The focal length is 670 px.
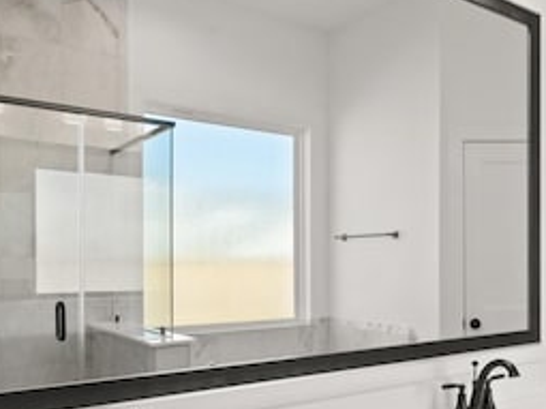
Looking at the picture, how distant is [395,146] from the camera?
1699 mm

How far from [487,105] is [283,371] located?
1.00 meters

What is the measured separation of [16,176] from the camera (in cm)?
126

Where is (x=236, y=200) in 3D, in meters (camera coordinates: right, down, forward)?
(-0.07, -0.01, 1.49)

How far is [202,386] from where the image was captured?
1.35 meters

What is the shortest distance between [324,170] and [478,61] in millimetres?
656

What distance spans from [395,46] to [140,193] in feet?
2.47

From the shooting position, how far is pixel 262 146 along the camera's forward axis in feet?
5.01

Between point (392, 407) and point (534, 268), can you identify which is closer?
point (392, 407)

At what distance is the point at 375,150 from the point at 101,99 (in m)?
0.64

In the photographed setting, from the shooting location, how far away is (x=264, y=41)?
1.54 meters

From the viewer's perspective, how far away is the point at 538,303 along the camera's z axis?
194 cm

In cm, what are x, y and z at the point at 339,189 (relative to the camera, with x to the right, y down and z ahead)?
(16, -3, 160)

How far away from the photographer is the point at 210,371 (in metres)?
1.36

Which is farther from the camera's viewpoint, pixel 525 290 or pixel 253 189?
pixel 525 290

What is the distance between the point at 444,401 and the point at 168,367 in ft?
2.46

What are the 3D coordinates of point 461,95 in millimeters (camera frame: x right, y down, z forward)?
(533, -311, 1850)

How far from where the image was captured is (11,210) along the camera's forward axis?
4.09 feet

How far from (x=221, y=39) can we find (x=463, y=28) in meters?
0.75

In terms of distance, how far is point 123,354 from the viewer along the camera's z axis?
1.30 m
